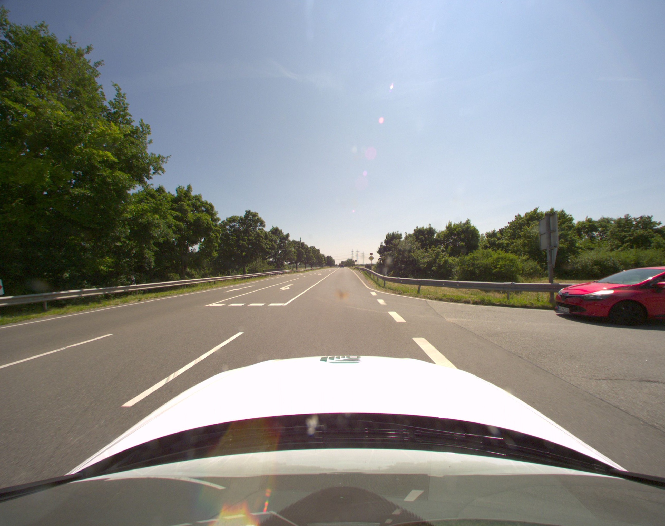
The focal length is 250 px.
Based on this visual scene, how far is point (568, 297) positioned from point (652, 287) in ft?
4.93

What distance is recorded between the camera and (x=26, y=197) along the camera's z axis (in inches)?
472

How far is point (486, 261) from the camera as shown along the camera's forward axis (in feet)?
88.3

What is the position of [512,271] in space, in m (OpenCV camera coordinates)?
(18.62, 1.05, 26.35)

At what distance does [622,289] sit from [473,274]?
23375 mm

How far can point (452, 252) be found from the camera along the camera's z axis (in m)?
38.3

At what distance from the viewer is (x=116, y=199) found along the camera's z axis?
10.8m

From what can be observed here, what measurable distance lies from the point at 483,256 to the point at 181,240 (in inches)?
1198

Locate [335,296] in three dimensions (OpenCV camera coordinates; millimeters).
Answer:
(-63, 1685, 12142)

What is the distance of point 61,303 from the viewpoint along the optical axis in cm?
1153

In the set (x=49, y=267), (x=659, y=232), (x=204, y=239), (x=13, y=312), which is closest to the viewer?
(x=13, y=312)

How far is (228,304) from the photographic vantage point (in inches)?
396

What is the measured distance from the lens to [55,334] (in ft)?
19.6

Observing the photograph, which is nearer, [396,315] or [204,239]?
[396,315]

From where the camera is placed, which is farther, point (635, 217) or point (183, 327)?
point (635, 217)

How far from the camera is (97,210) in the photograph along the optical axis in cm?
1097

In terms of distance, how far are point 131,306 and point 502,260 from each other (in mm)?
31932

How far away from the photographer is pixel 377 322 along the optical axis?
646 cm

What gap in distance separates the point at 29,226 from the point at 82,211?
8.55ft

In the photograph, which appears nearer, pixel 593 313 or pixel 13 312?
pixel 593 313

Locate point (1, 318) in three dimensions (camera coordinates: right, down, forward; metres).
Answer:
(-10.71, 1.79, 7.93)

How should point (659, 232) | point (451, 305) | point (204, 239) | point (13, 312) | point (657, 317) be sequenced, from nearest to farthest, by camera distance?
point (657, 317)
point (451, 305)
point (13, 312)
point (204, 239)
point (659, 232)

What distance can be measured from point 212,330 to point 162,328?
1261 mm
